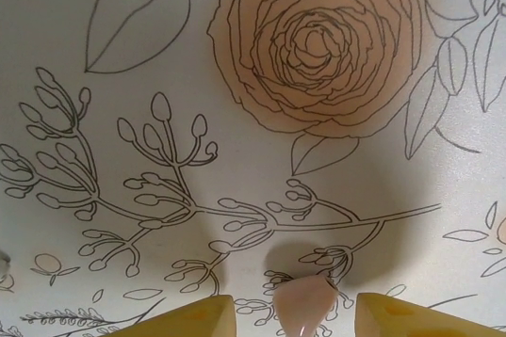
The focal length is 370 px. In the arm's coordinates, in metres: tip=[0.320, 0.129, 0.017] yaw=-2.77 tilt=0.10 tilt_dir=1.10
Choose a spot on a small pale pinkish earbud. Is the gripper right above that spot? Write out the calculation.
Small pale pinkish earbud: at (303, 301)
Spot straight below the gripper: (295, 310)
Offset right in the image ≈ 0.002 m
Offset up in the image ≈ 0.002 m
Image right, in the arm's axes = (cos(yaw), sin(yaw)) = (cos(-2.77), sin(-2.77)) = (-0.932, -0.363)
Image up, in the arm's axes = (-sin(yaw), cos(yaw)) = (0.363, -0.932)
Move = offset right × image right + offset up × image up = 0.002 × (-0.932, -0.363) + 0.002 × (0.363, -0.932) = (-0.001, -0.003) m
Target = tip + move = (0.320, 0.129) + (-0.001, -0.003) = (0.319, 0.126) m
Distance to move = √((-0.001)² + (-0.003)²) = 0.003 m
Lined up (within 0.02 m)? 0.003 < 0.02, so yes
